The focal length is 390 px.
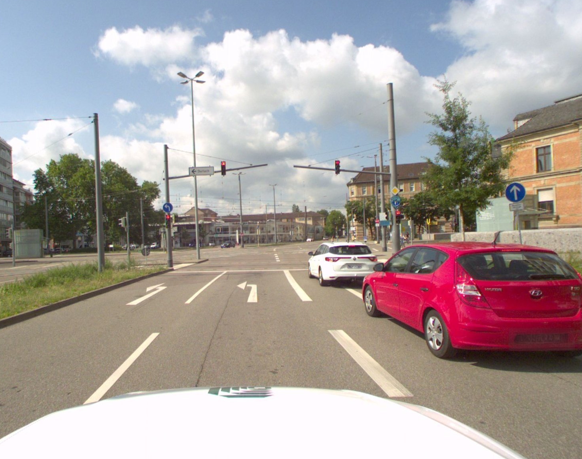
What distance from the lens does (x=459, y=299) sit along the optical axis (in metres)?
4.88

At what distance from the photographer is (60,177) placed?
242 ft

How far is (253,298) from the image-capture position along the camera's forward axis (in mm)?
10066

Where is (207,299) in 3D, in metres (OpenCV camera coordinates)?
(-2.18, 1.78, 9.58)

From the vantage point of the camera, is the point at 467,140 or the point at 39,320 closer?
the point at 39,320

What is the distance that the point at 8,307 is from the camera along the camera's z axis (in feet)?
25.5

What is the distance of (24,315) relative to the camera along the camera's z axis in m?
6.99

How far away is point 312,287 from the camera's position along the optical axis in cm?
1242

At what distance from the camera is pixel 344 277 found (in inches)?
476

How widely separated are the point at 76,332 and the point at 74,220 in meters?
74.8

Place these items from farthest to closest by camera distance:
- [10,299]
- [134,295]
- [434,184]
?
[434,184] > [134,295] > [10,299]

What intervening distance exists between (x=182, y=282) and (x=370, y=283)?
8.19 meters

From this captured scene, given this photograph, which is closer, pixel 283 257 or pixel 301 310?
pixel 301 310

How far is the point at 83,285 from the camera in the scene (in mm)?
11898

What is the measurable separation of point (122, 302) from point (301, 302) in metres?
4.44

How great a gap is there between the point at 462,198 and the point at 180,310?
1190cm

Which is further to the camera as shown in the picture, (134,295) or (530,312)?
(134,295)

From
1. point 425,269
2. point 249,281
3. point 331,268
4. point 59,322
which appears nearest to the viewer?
point 425,269

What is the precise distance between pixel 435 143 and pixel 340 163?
28.7ft

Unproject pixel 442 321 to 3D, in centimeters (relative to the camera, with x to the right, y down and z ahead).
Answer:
(185, 115, 515)

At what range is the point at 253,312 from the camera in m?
8.00

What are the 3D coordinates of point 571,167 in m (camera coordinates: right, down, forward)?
(25.26, -5.56, 39.99)

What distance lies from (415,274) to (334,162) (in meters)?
18.5
